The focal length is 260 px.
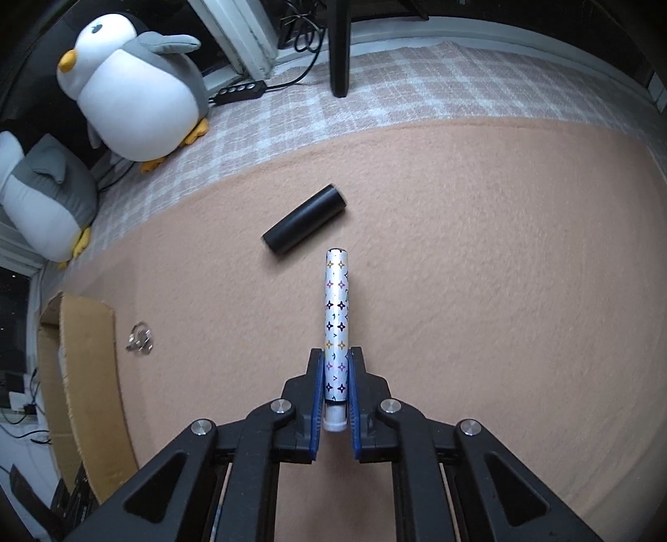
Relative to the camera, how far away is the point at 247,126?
0.685 feet

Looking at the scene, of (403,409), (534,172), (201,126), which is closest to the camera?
(403,409)

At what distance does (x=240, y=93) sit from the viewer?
0.22 metres

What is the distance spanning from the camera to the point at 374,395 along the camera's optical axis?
3.19 inches

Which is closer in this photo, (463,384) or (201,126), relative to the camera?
(463,384)

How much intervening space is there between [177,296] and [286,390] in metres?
0.13

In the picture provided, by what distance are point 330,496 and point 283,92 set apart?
333 mm

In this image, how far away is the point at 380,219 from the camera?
0.15 metres

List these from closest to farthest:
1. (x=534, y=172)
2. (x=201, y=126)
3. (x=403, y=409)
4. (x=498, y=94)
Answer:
(x=403, y=409), (x=534, y=172), (x=498, y=94), (x=201, y=126)

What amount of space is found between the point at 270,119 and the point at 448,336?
8.82 inches

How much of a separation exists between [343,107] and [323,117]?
1.9 cm

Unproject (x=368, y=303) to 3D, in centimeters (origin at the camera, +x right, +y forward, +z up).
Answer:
(1.9, 13.5, -1.7)

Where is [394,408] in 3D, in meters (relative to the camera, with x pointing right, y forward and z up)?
(0.020, 0.072, -0.043)

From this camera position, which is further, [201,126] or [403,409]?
[201,126]

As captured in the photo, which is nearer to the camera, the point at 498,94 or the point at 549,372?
the point at 549,372

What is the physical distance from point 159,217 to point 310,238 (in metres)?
0.16

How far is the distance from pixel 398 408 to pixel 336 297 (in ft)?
0.20

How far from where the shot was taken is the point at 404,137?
6.32 inches

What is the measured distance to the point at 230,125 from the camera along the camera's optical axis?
217mm

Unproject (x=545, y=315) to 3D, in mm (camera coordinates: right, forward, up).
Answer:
(120, 108, -23)

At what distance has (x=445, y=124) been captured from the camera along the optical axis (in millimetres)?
157

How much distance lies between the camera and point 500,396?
0.341 ft

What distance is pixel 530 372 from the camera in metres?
0.10
